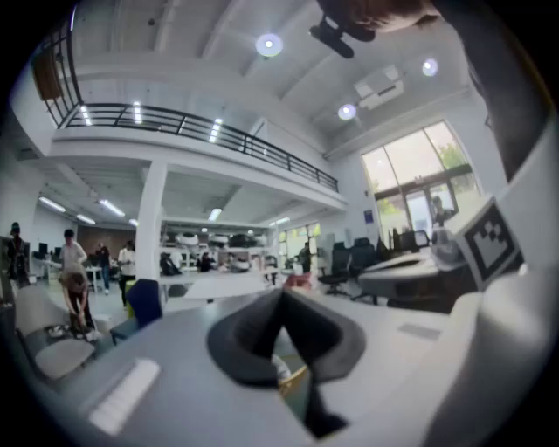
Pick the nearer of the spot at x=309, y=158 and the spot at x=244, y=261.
Comparing how far the spot at x=309, y=158 and the spot at x=244, y=261 are from the camera, the nearer is the spot at x=244, y=261.
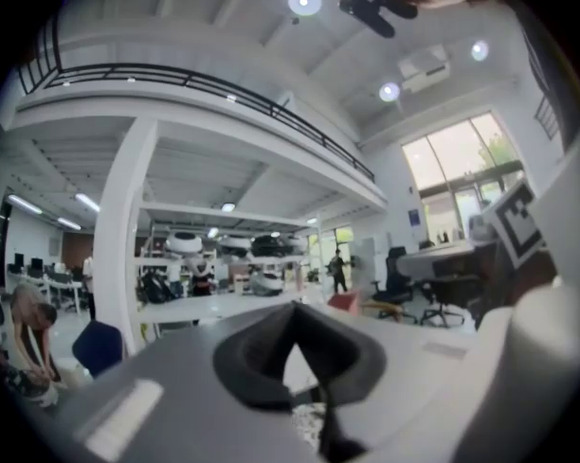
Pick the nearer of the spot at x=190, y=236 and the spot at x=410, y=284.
Comparing how far the spot at x=190, y=236 and the spot at x=410, y=284 are from the camera, the nearer is the spot at x=190, y=236.
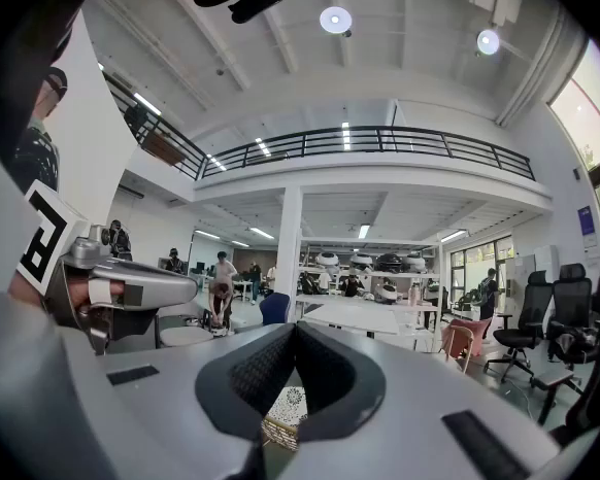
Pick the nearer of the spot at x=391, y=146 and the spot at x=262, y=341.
Comparing how far the spot at x=391, y=146 and the spot at x=262, y=341 are from the camera, the nearer is the spot at x=262, y=341.
